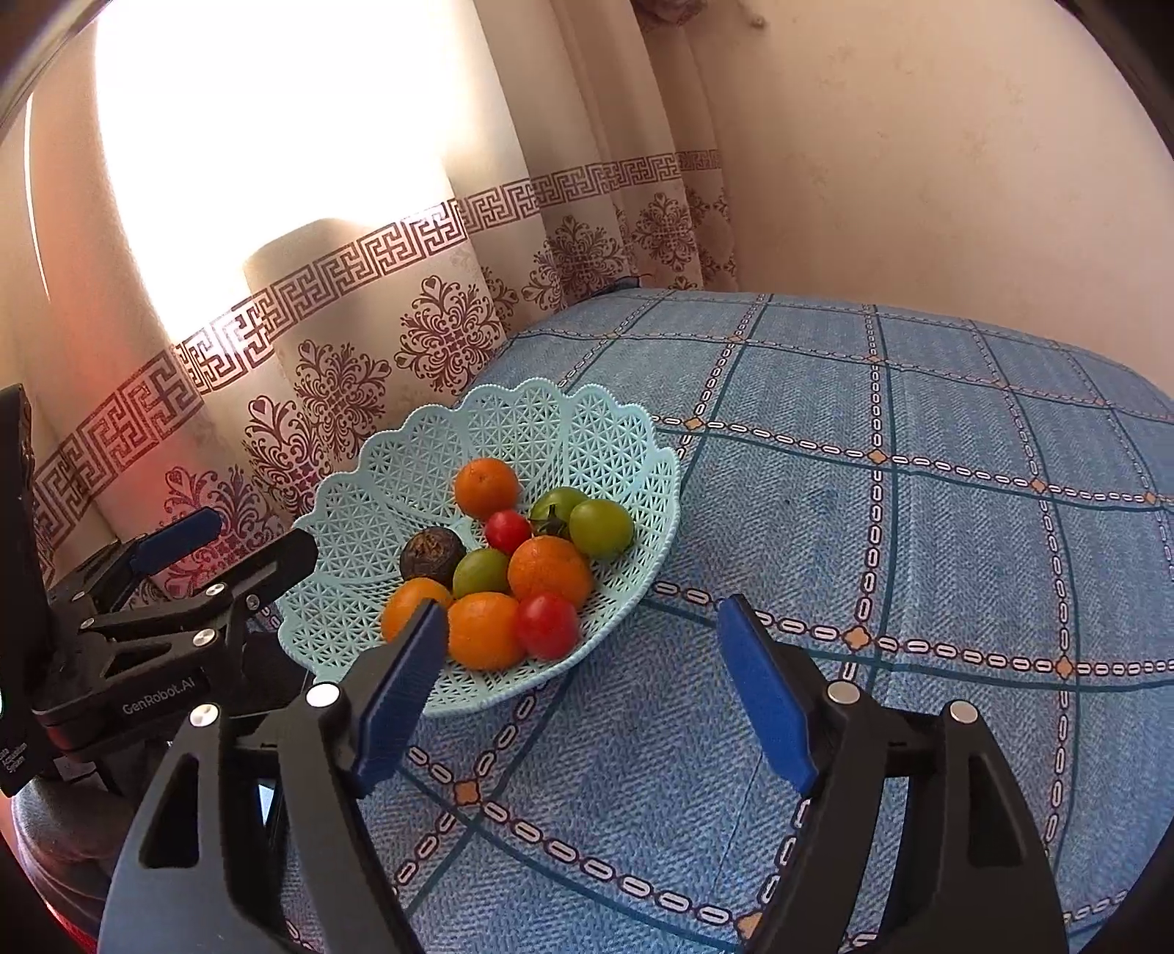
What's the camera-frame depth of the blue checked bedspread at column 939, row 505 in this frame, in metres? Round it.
~0.20 metres
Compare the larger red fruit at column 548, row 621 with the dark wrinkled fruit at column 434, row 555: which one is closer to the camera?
The larger red fruit
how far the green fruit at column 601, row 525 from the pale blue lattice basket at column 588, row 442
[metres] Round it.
~0.08 metres
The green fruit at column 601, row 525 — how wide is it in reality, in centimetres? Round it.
~3 centimetres
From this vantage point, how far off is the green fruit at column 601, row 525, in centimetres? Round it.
~20 centimetres
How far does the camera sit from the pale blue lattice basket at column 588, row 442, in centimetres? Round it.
~27 centimetres
